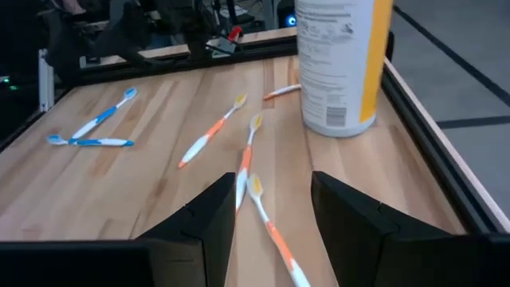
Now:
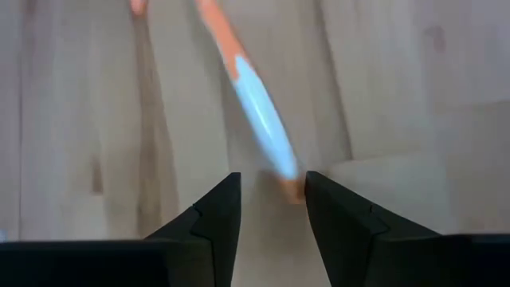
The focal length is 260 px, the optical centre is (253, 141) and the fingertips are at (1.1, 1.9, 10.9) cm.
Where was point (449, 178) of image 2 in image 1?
out of view
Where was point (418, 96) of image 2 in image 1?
out of view
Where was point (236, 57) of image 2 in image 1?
[291, 259]
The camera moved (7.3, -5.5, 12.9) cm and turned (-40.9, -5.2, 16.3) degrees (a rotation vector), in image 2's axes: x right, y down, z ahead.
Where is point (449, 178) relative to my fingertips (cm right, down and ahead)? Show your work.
Same point in image 1: out of view, so can't triangulate
Depth by eye ≈ 10.0 cm
Right of the camera = (x - centre x) * depth / focal length = (449 - 253) * 10.0 / 260 = 7.5 cm
Down from the camera = (y - centre y) * depth / focal length = (178 - 141) * 10.0 / 260 = 1.4 cm
From the fingertips = (right, down, depth) - fingertips = (7.5, 1.4, 10.0) - (1.1, 1.9, 10.9) = (6.4, -0.5, -0.9) cm
Between the fingers? no
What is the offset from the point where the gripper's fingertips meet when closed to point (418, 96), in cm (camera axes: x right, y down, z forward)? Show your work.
Same point in image 1: out of view, so can't triangulate
Depth by eye ≈ 10.5 cm
Right of the camera = (x - centre x) * depth / focal length = (418 - 253) * 10.5 / 260 = 6.7 cm
Down from the camera = (y - centre y) * depth / focal length = (96 - 141) * 10.5 / 260 = -1.8 cm
From the fingertips = (right, down, depth) - fingertips = (6.7, -1.8, 10.5) - (1.1, 1.9, 10.9) = (5.6, -3.7, -0.4) cm
Between the fingers? no
